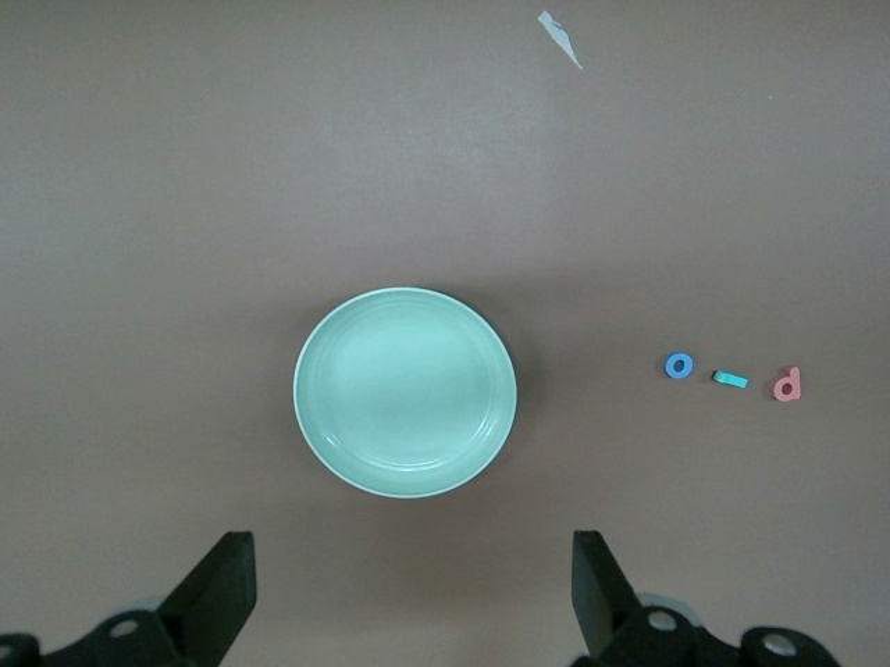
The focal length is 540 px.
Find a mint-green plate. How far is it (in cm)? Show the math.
Position in the image: (406, 381)
Opposite edges: (294, 392), (516, 392)
Size in pixels = 516 - 294 = 222 px
True size ≈ 19.8 cm
Distance = focal length * true size / size in pixels = 540 * 19.8 / 222 = 48.2 cm
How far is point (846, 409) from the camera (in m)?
0.512
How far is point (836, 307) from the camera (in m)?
0.490
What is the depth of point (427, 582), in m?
0.552
